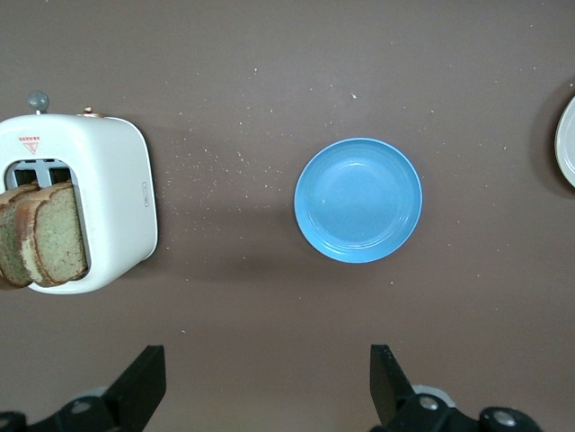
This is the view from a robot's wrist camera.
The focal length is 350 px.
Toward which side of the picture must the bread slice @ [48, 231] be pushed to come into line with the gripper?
right
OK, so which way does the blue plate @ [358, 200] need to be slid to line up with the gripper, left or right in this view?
left
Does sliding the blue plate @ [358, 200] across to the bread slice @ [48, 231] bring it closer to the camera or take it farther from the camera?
closer
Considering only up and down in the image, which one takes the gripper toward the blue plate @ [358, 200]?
up
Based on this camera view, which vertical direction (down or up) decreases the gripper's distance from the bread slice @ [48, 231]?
up
